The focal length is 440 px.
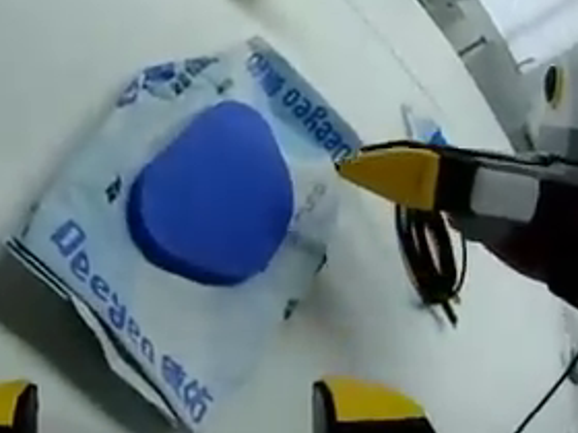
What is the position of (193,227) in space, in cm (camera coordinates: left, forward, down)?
(4.1, 18.4, 0.5)

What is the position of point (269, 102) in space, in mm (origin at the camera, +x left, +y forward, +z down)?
(11, 265, -70)

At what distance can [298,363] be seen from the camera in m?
0.222

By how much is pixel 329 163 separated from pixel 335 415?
0.199 m

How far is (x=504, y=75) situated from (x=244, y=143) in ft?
6.673

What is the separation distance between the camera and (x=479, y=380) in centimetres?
44.1

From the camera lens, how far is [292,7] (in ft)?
1.243

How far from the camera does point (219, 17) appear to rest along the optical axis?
10.98 inches

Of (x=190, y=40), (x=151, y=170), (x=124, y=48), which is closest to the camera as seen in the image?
(x=151, y=170)

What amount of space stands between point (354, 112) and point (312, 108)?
123mm

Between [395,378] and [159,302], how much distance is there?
7.87 inches

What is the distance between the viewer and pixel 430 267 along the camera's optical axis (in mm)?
362

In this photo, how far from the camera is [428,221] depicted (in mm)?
426

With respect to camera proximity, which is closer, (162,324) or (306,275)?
(162,324)

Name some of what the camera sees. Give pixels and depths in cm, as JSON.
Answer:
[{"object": "blue oval lid", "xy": [201, 215], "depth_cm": 19.0}]

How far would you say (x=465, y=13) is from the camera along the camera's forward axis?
3162mm

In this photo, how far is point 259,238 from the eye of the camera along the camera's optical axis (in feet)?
0.703

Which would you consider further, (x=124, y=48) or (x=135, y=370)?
(x=124, y=48)
